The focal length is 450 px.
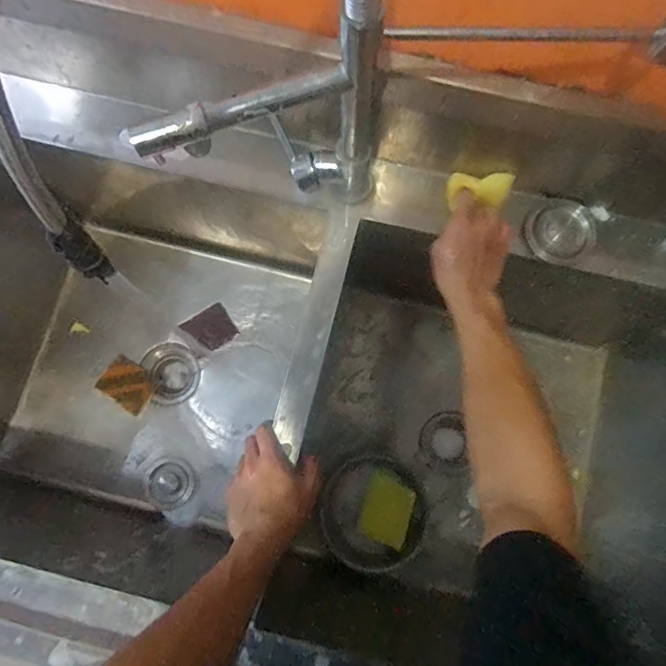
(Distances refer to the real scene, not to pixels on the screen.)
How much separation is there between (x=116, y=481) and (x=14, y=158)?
28.22 inches

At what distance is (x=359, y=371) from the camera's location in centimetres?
85.3

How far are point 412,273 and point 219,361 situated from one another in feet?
1.326

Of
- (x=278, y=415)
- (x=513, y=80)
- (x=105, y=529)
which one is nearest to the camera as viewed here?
(x=513, y=80)

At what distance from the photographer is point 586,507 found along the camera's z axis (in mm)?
784

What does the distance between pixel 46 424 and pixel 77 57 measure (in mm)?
591

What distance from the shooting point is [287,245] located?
0.875 meters

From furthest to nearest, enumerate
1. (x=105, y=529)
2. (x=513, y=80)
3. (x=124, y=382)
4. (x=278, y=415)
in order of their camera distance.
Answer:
(x=124, y=382), (x=105, y=529), (x=278, y=415), (x=513, y=80)

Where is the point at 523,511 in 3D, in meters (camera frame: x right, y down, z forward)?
(0.148, 0.139, 0.353)

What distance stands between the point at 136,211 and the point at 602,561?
1.045 m

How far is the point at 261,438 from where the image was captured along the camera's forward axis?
53.9 centimetres

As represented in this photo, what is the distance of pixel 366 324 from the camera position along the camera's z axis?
87.9cm

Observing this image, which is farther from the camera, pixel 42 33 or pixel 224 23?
pixel 42 33

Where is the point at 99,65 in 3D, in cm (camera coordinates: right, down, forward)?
(-31.5, -36.1, 61.3)

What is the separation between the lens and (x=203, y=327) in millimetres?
871

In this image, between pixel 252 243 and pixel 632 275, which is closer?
pixel 632 275

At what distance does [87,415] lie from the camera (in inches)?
32.40

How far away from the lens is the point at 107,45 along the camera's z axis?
599 millimetres

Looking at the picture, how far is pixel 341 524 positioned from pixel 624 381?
541mm

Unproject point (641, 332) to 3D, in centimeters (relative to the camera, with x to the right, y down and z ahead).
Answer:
(52.3, -0.1, 77.1)

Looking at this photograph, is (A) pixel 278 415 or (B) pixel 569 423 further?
(B) pixel 569 423

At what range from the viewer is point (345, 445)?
0.812m

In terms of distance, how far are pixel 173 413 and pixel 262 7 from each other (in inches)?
25.51
